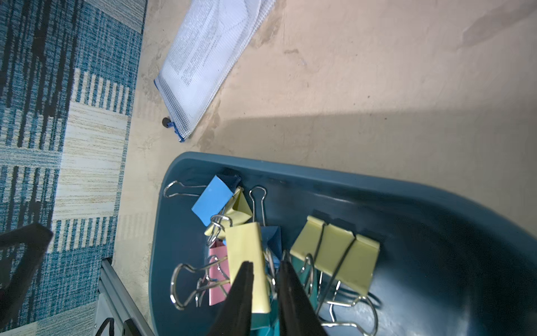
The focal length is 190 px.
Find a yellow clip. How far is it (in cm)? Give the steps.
Position in the image: (329, 237)
Edge pixels: (327, 274), (350, 231)
Span in the image = sqrt((350 - 327)^2 + (274 - 231)^2) = 49 px
Physical span ≈ 3.2 cm
Distance from the camera = focal length * physical span / span in the image = 190 * 3.2 / 49 = 12.4 cm
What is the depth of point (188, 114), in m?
0.284
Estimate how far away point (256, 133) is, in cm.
20.5
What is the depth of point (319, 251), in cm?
13.4
